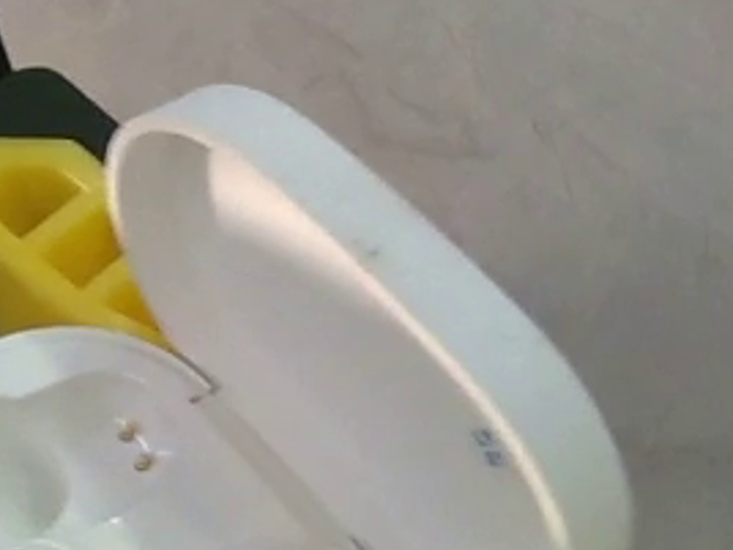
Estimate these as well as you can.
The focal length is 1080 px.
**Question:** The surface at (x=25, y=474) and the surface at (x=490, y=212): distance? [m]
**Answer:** ~0.406 m

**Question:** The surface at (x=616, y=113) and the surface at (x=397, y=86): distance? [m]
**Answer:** ~0.105 m

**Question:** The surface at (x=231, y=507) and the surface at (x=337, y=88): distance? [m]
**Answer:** ~0.470 m

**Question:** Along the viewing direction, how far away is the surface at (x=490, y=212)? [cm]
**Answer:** Estimated at 49.8 cm.

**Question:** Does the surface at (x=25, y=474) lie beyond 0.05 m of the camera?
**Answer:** Yes.

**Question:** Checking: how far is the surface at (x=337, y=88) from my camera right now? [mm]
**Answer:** I'd estimate 558 mm.

